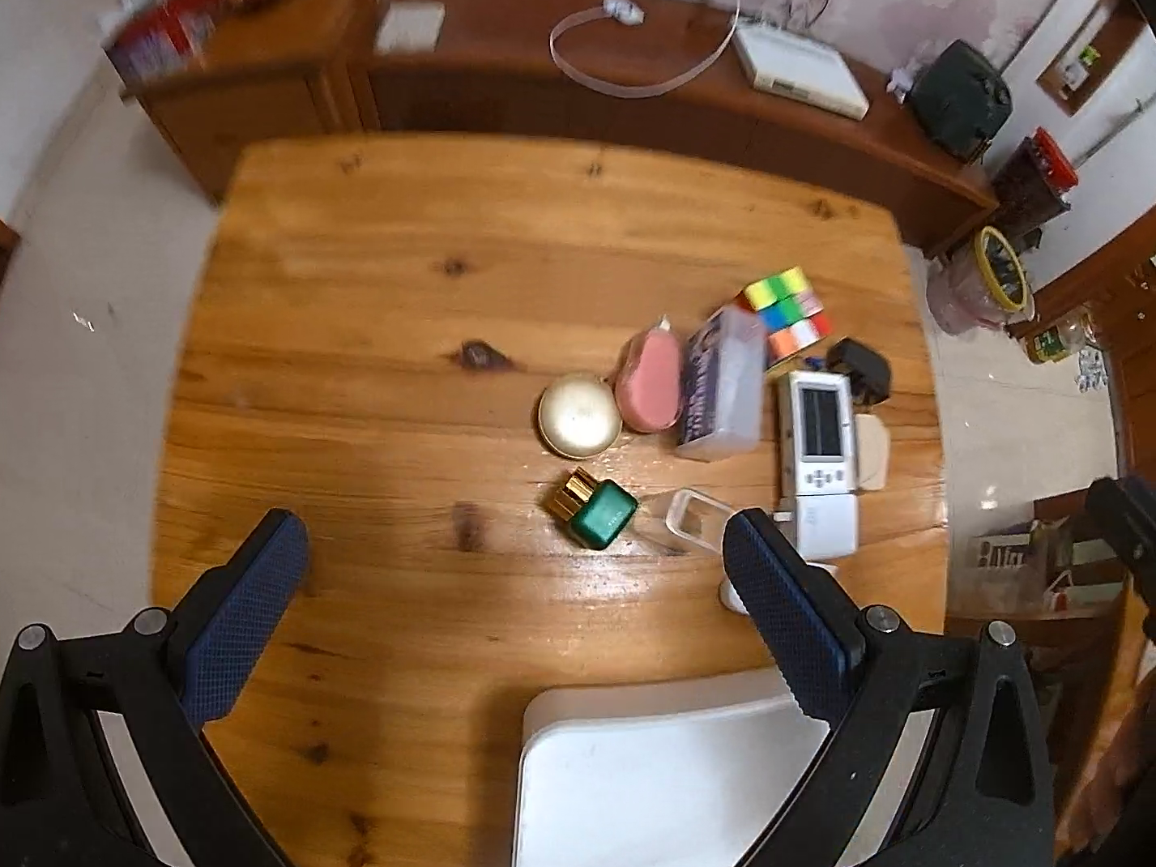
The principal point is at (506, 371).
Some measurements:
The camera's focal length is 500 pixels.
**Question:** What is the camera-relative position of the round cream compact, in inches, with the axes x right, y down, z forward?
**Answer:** (1.6, 1.0, 11.6)

